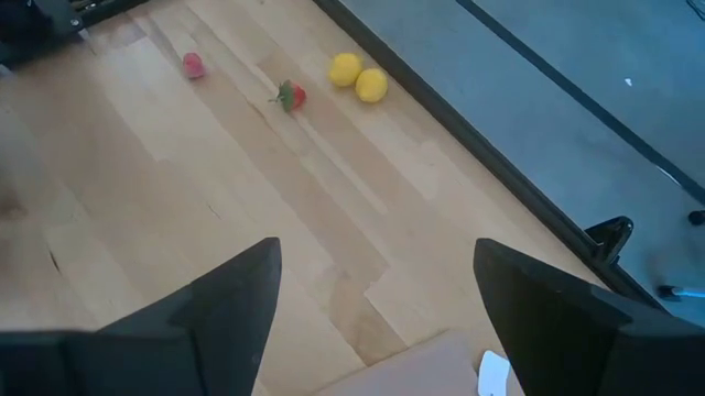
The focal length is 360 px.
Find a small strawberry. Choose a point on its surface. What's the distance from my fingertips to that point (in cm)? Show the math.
Where the fingertips would meet: at (386, 258), depth ≈ 10.9 cm
Small strawberry: at (292, 94), depth ≈ 47.7 cm
Ahead = object depth − fingertip depth = 47.7 − 10.9 = 36.8 cm
Right of the fingertips ≈ -9.1 cm
Down from the fingertips ≈ -15.7 cm
Distance = √(ahead² + right² + down²) = √(36.8² + (-9.1)² + (-15.7)²) = 41.0 cm
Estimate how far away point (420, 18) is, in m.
1.846
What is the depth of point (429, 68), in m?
1.712
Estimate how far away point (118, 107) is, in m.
0.472
